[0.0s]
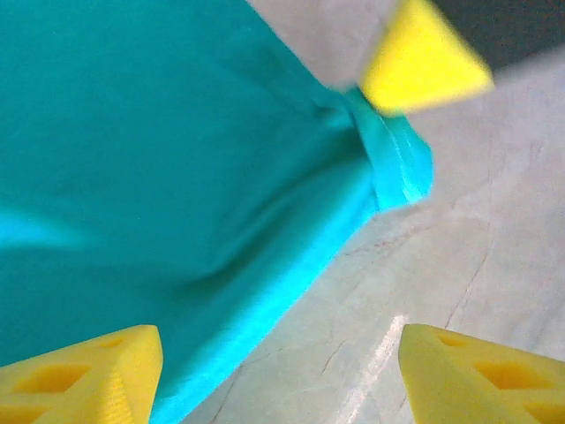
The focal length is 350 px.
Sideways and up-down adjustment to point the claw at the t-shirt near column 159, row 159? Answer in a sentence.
The offset is 6 cm left and 2 cm up.
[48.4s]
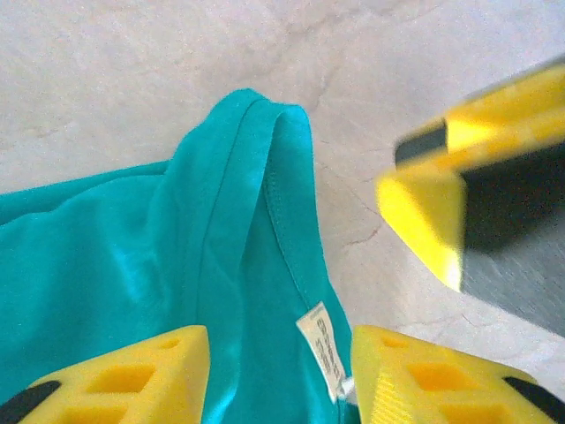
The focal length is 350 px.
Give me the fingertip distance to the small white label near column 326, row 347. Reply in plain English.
About 7 cm from the small white label near column 326, row 347.
